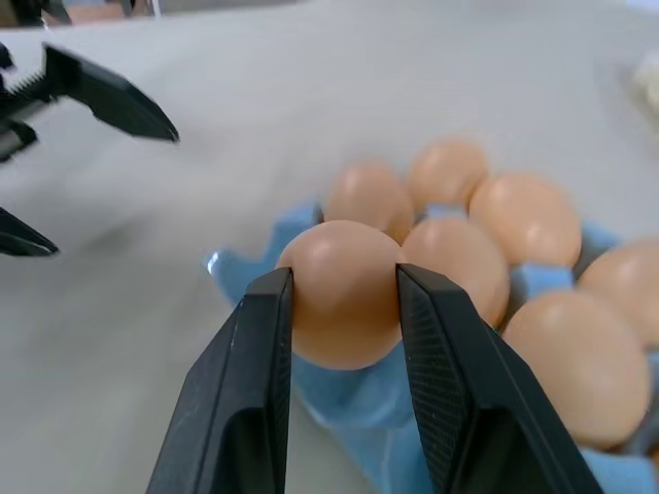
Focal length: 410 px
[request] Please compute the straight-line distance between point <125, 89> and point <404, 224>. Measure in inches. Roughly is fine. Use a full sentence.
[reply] A string stretched from point <125, 89> to point <404, 224> would measure 6 inches.
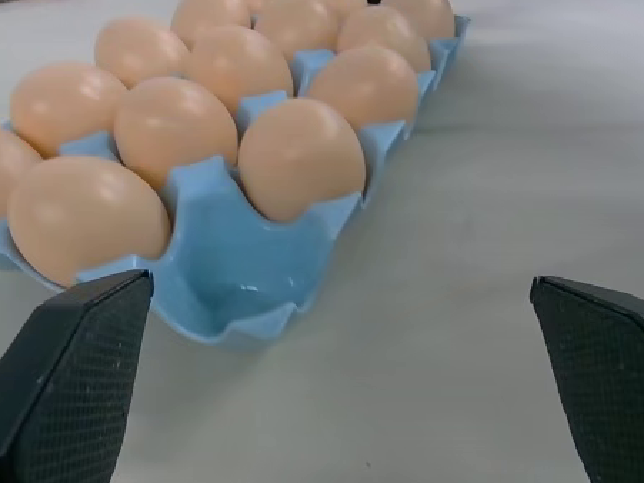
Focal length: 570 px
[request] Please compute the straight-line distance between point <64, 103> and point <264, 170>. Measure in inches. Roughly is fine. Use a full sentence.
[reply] A string stretched from point <64, 103> to point <264, 170> would measure 3 inches.
